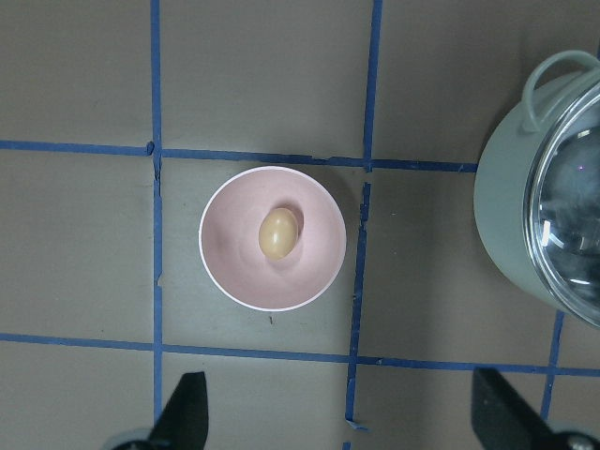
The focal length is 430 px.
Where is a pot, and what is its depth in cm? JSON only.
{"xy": [506, 216], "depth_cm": 39.7}
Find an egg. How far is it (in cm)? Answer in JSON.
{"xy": [278, 233], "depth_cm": 46.8}
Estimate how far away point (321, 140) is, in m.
0.488
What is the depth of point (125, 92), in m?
0.485
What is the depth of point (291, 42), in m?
0.471
